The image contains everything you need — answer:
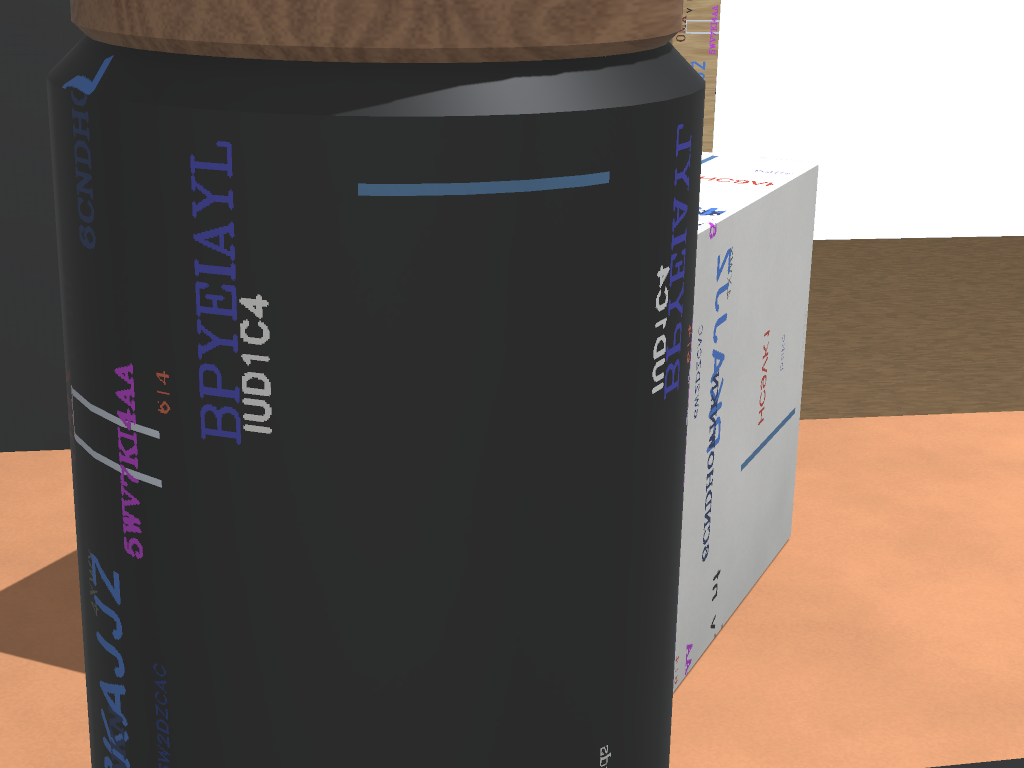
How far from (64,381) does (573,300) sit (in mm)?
1768

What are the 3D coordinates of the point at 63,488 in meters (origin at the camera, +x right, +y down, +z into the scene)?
(-0.114, 0.027, 0.409)

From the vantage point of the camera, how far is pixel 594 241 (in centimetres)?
18.9

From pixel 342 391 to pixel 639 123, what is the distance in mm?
47

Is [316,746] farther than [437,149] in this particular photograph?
Yes

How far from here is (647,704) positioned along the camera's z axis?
22.0 centimetres

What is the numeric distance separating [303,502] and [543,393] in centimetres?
3.1

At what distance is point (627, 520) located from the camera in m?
0.205

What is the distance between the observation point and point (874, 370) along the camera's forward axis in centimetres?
359.3

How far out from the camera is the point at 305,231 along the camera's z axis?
0.178 metres

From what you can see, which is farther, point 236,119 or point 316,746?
point 316,746

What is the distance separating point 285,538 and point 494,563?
2.5 centimetres

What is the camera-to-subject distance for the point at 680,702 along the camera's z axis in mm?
307

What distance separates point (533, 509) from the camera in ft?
0.635

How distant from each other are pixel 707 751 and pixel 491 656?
10.5 centimetres

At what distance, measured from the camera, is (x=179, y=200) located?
18.2cm

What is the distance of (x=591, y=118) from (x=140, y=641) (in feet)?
0.287

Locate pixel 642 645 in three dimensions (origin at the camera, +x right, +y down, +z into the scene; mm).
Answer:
(17, 35, 215)

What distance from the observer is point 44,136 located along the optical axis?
1.791 metres

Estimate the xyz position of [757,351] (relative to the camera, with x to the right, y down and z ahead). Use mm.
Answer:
(51, -7, 332)
